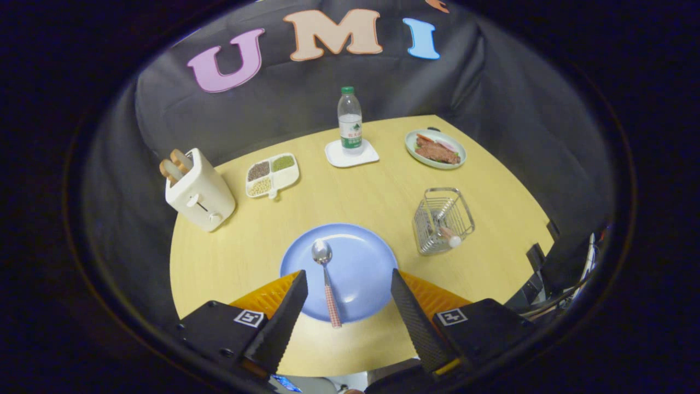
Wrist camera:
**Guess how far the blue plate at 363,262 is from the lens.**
12.0 in.

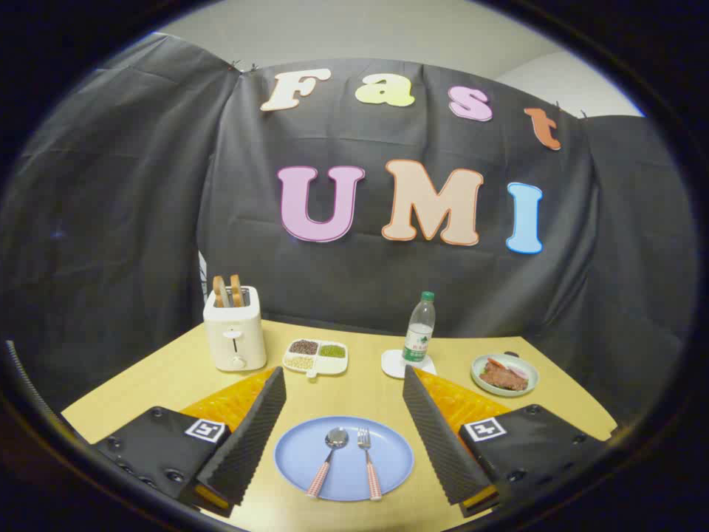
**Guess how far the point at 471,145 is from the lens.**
27.7 in.

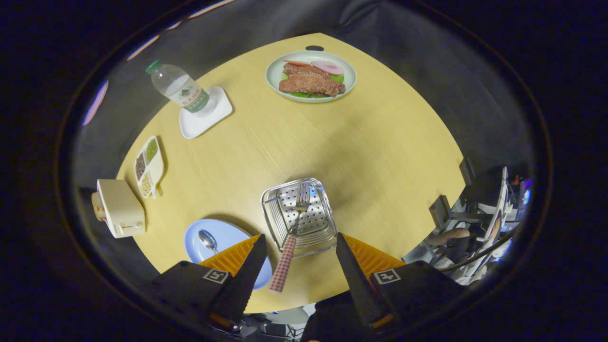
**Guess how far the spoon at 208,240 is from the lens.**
9.7 in.

